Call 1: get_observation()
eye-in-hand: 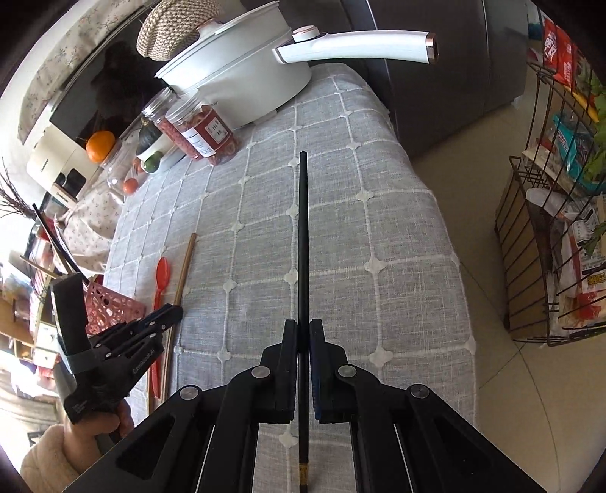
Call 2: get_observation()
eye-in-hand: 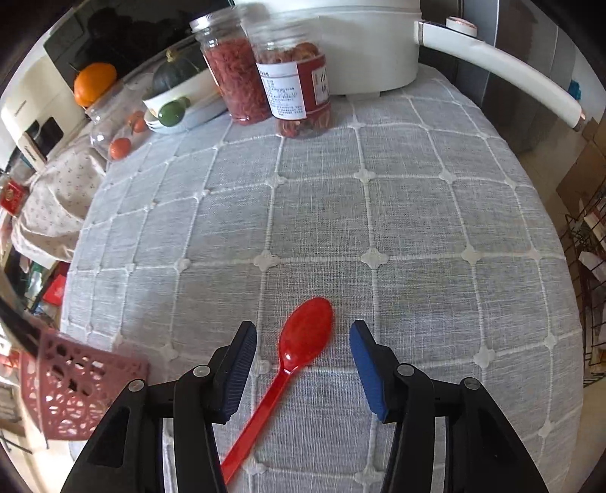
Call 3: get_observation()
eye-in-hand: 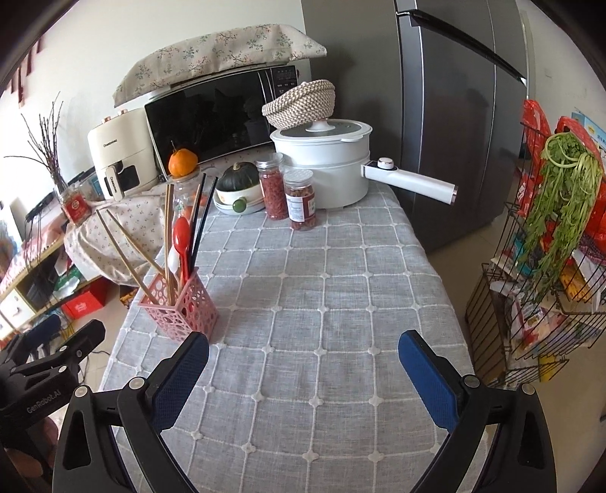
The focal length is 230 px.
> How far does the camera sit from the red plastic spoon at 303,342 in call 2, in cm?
12.5 cm
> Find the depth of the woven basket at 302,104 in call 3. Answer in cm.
39.8 cm
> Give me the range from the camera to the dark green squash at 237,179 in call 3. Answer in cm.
52.6 cm
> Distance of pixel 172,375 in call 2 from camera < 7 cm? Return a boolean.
False
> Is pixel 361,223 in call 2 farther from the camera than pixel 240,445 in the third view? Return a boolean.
False
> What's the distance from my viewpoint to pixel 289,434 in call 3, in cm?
22.1 cm
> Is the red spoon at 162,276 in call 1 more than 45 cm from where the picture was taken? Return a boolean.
False
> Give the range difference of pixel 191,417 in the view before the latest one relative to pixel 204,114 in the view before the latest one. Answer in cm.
-18.0 cm
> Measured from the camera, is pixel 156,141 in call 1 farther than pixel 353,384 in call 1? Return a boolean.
True
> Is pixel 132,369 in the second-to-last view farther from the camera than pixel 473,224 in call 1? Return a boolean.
False
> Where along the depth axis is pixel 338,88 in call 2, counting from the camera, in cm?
19.5 cm
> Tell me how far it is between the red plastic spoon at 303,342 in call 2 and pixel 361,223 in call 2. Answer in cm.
8.8 cm
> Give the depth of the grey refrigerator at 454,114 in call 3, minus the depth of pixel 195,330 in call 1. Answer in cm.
20.5 cm
